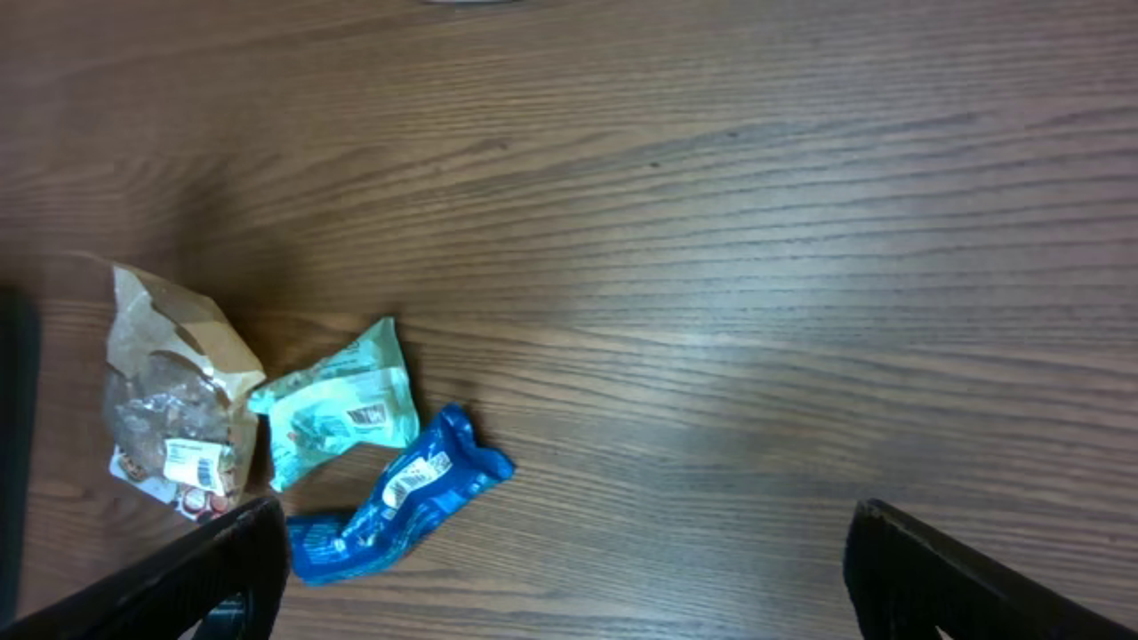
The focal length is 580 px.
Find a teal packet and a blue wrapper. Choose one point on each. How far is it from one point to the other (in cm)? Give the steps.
Teal packet: pixel (338, 406), depth: about 37.2 cm
Blue wrapper: pixel (345, 548), depth: about 35.0 cm
Gap in the image plane: about 8.4 cm
Depth gap = 37.2 - 35.0 = 2.2 cm
Straight-line distance = sqrt(gap in the image plane^2 + depth gap^2) = sqrt(8.4^2 + 2.2^2) = 8.7 cm
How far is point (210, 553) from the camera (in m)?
0.075
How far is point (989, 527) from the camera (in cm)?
28.2
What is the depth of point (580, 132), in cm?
35.8
